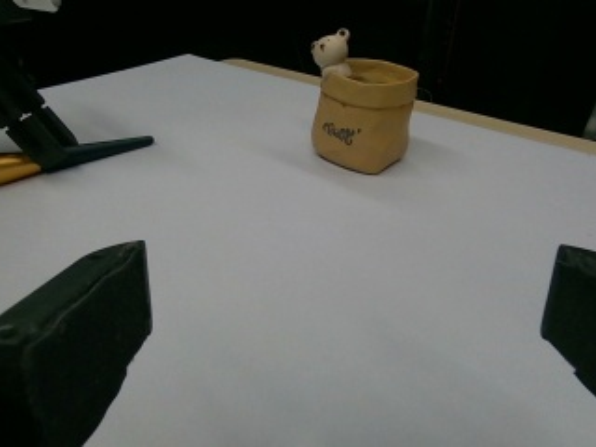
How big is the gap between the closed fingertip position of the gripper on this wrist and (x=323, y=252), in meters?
0.149

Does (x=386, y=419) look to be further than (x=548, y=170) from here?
No

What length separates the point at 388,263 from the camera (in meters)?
0.250

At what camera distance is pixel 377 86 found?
0.301 meters

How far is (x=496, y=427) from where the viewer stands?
0.165 meters

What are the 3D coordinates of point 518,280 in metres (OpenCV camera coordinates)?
(0.130, 0.033, 0.235)

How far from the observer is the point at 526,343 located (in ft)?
0.651

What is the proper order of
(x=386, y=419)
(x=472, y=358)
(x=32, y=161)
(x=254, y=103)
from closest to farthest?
1. (x=386, y=419)
2. (x=472, y=358)
3. (x=32, y=161)
4. (x=254, y=103)

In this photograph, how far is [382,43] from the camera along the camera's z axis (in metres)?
1.454

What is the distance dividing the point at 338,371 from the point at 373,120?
7.89 inches

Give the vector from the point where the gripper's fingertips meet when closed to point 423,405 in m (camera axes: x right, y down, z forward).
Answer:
(0.044, 0.072, 0.062)

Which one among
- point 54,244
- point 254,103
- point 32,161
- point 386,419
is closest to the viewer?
point 386,419

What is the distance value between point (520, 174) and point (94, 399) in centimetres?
35.8

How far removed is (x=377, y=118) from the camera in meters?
0.314

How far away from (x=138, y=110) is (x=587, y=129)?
159.9cm

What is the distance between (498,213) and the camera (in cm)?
29.1

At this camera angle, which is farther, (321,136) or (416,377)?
(321,136)

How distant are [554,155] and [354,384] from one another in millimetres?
314

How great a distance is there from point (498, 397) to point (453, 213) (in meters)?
0.146

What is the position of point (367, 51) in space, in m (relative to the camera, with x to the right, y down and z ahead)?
(0.261, -0.643, 1.500)

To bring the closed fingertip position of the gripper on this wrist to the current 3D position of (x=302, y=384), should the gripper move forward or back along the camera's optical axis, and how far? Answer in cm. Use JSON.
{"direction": "forward", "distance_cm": 7.2}

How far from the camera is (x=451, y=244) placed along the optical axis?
0.263 metres

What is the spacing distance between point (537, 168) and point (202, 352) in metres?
0.315

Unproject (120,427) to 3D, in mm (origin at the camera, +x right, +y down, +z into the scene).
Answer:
(-74, 86, 170)

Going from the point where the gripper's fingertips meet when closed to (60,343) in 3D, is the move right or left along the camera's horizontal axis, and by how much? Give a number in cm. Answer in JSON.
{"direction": "left", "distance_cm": 4.6}

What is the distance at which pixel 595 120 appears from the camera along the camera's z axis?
1.428 meters

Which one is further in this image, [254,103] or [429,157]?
[254,103]
